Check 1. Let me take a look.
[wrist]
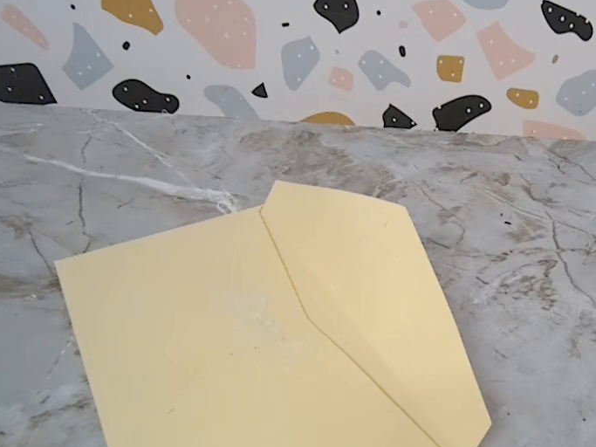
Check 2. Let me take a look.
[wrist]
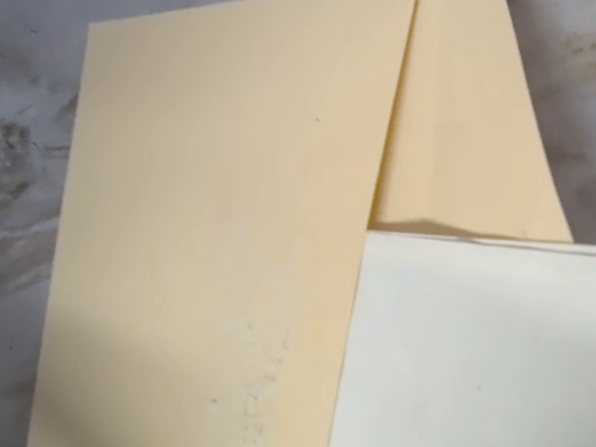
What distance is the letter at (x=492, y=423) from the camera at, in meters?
The distance from the camera to the letter at (x=492, y=423) is 0.103m.
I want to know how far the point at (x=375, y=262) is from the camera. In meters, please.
Relative to the camera, the point at (x=375, y=262) sits at a depth of 0.132m.
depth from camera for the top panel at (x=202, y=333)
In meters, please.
The top panel at (x=202, y=333) sits 0.160m from the camera.
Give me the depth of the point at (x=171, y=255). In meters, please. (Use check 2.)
The z-distance from the camera to the point at (x=171, y=255) is 0.172m.
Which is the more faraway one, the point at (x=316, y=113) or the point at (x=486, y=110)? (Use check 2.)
Between the point at (x=316, y=113) and the point at (x=486, y=110), the one lying at greater depth is the point at (x=316, y=113).
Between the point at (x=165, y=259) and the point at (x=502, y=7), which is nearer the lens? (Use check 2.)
Comparing the point at (x=502, y=7) with the point at (x=165, y=259), the nearer to the camera is the point at (x=502, y=7).
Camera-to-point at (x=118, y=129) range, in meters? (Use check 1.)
Seen from the camera, the point at (x=118, y=129) lies at a depth of 0.501m.
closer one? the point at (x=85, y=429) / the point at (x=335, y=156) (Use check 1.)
Of the point at (x=85, y=429) and the point at (x=335, y=156), the one in front from the camera's view is the point at (x=85, y=429).
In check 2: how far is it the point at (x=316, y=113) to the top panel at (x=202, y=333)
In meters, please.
From the point at (x=316, y=113) to the top panel at (x=202, y=333) it is 0.059m.
